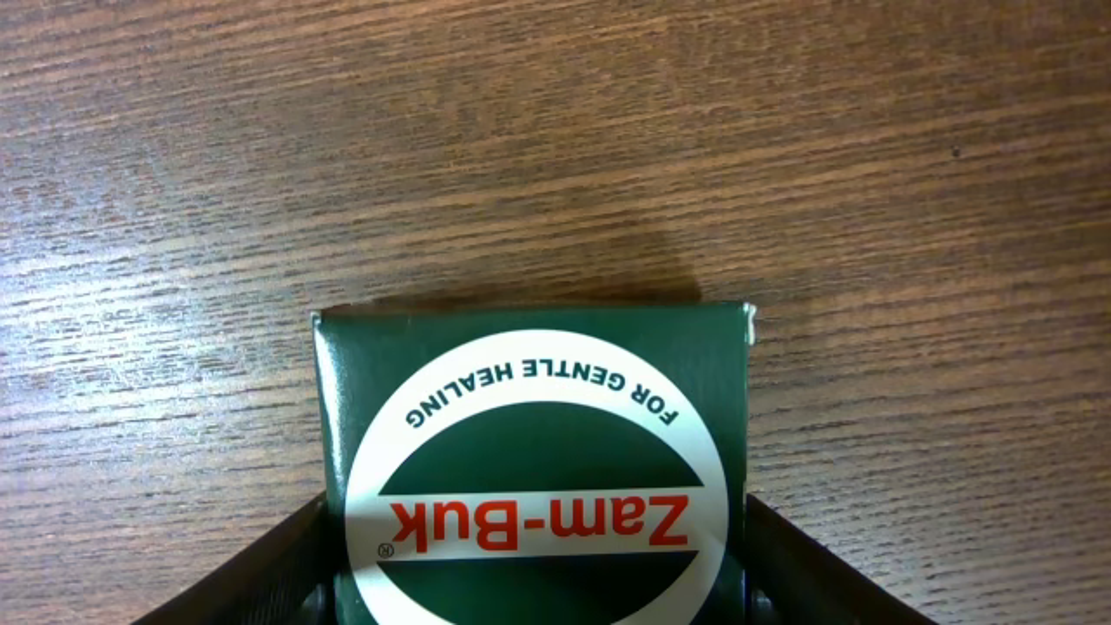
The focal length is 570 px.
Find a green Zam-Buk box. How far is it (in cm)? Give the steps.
Pixel: (533, 427)
Edges: (326, 467), (745, 463)
Size in pixels = √((745 − 326)² + (467 − 463)²) = 419 px
True size ≈ 6.1 cm
Depth = focal length × true size / size in pixels = 570 × 6.1 / 419 = 8.3 cm
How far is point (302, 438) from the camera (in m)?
0.108
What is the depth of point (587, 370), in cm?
8.1
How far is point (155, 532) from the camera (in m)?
0.110
